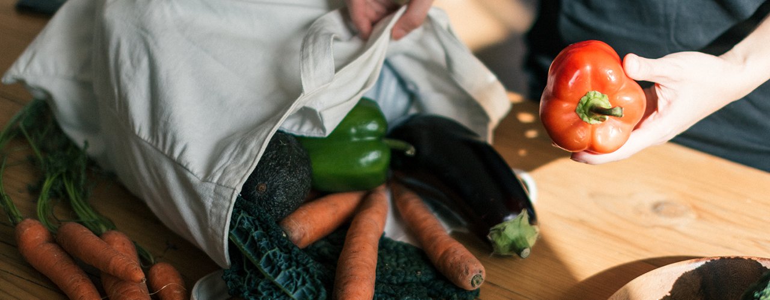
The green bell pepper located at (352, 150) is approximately 9.2 centimeters in width.
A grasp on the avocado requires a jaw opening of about 6.9 centimeters.
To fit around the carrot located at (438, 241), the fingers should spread 2.6 centimeters.
